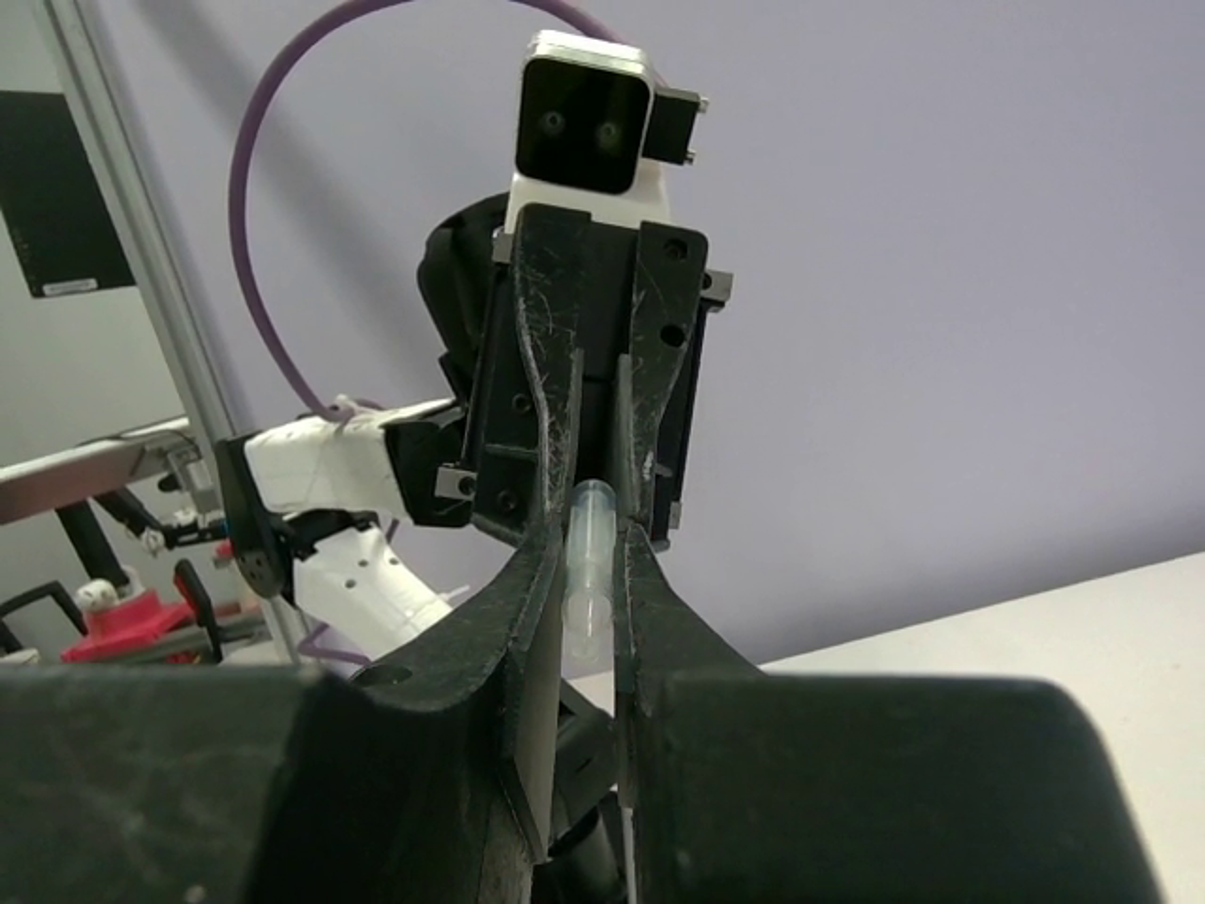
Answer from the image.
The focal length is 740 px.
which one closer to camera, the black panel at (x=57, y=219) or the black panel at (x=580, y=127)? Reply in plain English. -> Should be the black panel at (x=580, y=127).
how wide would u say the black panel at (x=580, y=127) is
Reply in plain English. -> Something like 4.1 cm.
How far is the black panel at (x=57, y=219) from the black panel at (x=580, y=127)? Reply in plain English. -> Straight line: 86.3 cm.
